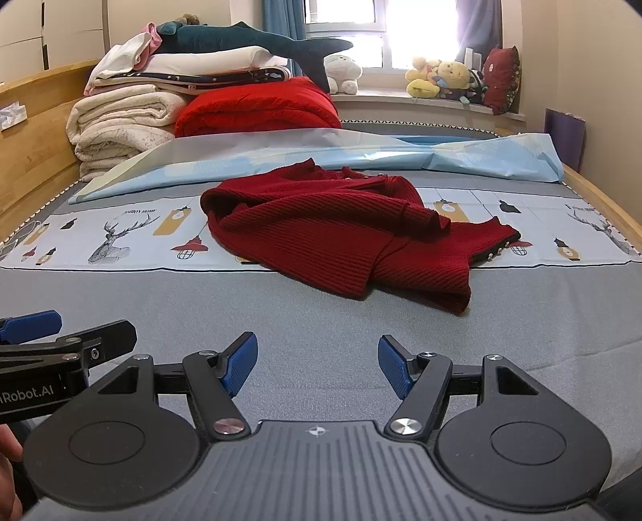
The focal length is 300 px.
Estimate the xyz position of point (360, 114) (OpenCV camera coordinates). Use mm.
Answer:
(199, -737, 1292)

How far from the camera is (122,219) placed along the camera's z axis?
0.67 metres

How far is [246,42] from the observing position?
2.917ft

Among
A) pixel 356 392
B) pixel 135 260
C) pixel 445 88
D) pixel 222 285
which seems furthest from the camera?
pixel 445 88

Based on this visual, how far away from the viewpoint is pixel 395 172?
771 mm

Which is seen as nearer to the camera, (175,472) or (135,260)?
(175,472)

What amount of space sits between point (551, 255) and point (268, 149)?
84.4cm

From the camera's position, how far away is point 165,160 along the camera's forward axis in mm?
876

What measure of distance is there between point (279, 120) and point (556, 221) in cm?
84.3

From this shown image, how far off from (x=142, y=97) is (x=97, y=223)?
0.55 m

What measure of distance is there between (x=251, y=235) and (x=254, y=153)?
20.39 inches

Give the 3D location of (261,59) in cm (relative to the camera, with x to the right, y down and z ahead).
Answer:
(-20.6, -74.5, 87.0)

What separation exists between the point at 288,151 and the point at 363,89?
0.86m

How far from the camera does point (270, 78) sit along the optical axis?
89.9 centimetres

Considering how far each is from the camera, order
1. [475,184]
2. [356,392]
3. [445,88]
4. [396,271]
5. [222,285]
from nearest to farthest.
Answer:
[356,392] → [396,271] → [222,285] → [475,184] → [445,88]

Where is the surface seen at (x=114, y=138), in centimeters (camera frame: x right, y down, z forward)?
(-78.5, -49.7, 87.5)

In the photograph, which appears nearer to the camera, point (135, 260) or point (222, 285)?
point (222, 285)

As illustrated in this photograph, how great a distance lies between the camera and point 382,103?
124.7 cm

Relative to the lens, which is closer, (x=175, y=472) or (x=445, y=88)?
(x=175, y=472)

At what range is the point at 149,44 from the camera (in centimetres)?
80.7

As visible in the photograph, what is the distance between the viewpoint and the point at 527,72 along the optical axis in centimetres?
97.2

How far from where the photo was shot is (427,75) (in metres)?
1.24

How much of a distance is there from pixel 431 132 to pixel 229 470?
4.534ft
